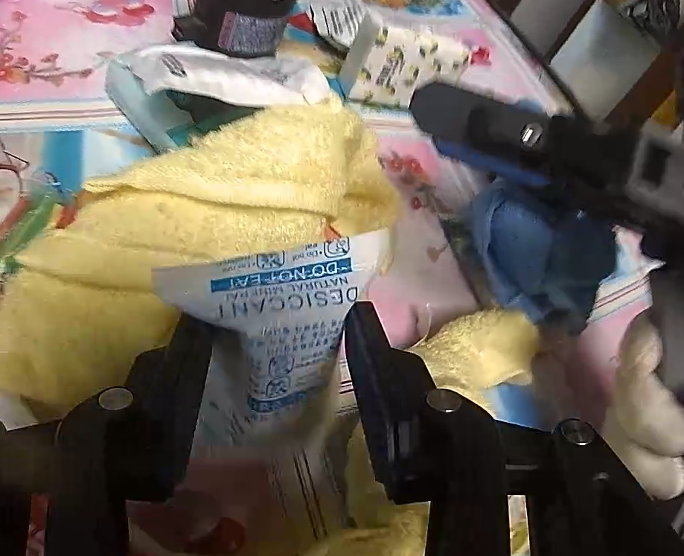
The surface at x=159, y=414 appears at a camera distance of 3.0 inches.
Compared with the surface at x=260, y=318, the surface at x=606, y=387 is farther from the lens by 5.2 inches.
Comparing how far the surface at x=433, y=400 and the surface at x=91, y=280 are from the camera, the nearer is the surface at x=433, y=400.
